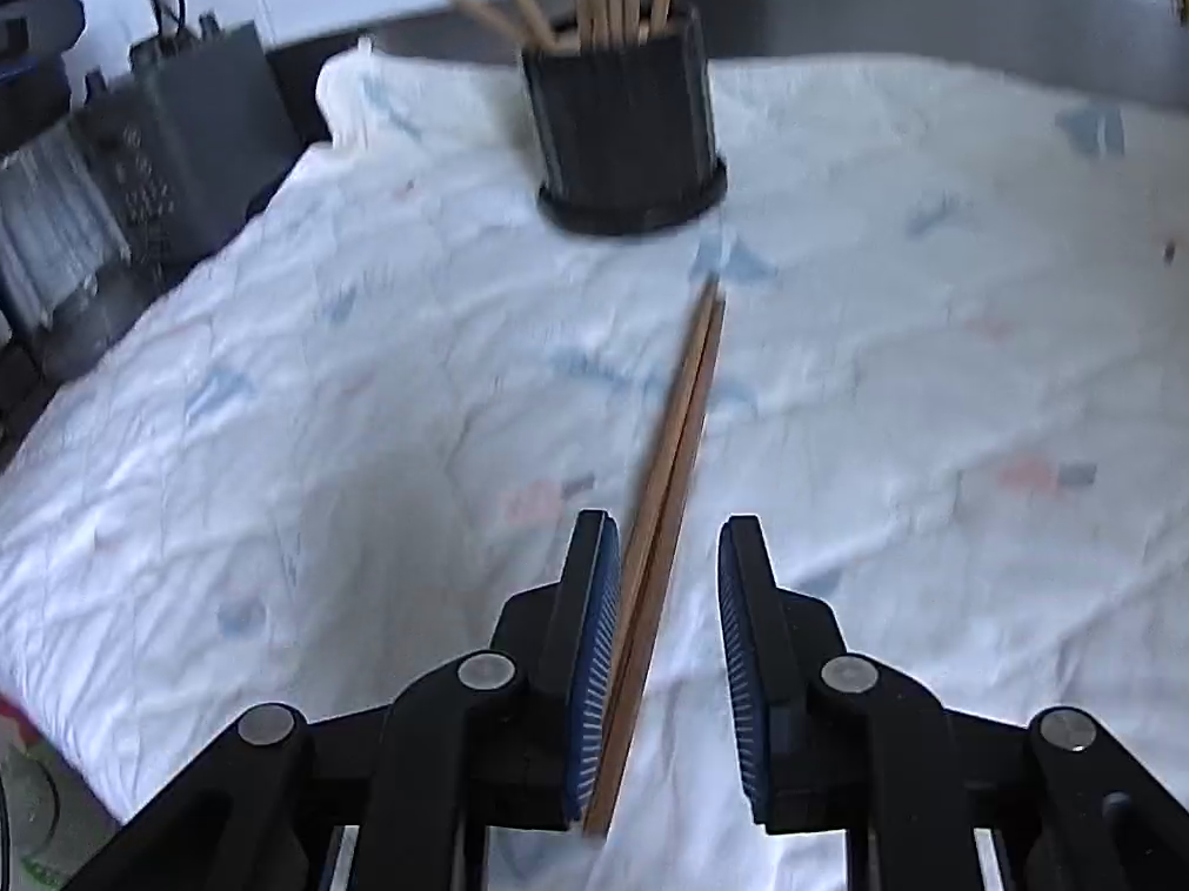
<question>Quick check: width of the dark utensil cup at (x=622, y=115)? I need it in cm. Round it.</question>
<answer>Looks like 9 centimetres.</answer>
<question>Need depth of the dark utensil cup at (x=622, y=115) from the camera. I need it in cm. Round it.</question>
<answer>About 36 centimetres.</answer>
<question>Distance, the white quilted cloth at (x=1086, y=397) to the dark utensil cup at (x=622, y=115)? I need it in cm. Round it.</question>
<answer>Just about 26 centimetres.</answer>
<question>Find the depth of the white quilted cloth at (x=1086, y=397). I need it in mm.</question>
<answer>About 252 millimetres.</answer>
